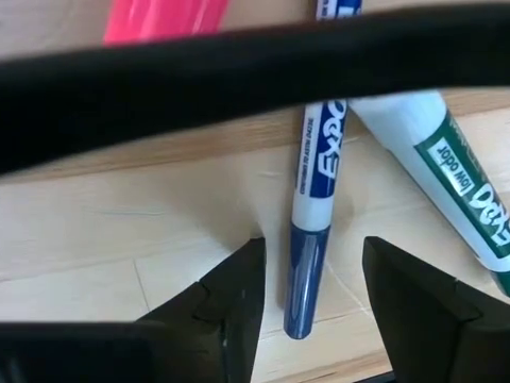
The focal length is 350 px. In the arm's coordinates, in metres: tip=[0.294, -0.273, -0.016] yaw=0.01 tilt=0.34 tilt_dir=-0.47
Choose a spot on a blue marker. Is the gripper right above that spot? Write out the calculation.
Blue marker: at (309, 213)
Spot straight below the gripper: (317, 254)
Offset right in the picture ≈ -0.007 m
Offset up in the picture ≈ 0.021 m
Picture right, in the arm's axes = (cos(yaw), sin(yaw)) = (cos(0.01), sin(0.01)) = (1.000, 0.010)
Picture up, in the arm's axes = (-sin(yaw), cos(yaw)) = (-0.010, 1.000)
Move = offset right × picture right + offset up × picture up = -0.007 × (1.000, 0.010) + 0.021 × (-0.010, 1.000) = (-0.007, 0.021) m
Target = tip + move = (0.294, -0.273) + (-0.007, 0.021) = (0.287, -0.252) m
Distance to move = √((-0.007)² + 0.021²) = 0.022 m
Lined up (within 0.02 m)? 0.022 ≥ 0.02, so no
